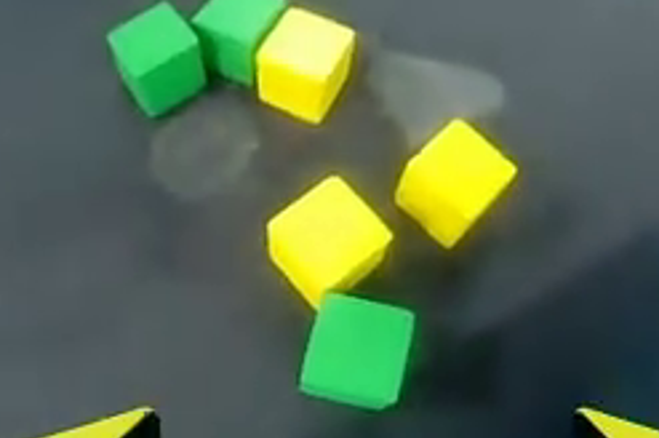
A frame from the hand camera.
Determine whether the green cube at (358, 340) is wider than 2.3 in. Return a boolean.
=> False
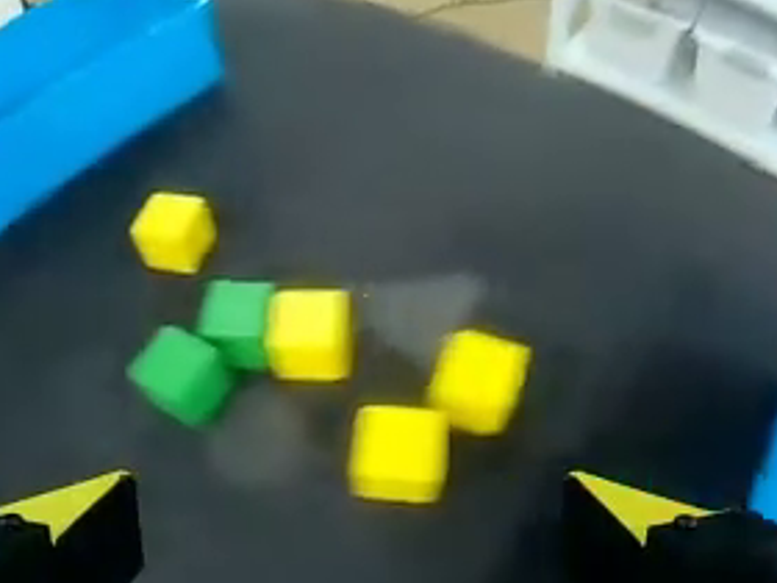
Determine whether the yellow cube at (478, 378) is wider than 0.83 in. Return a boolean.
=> True
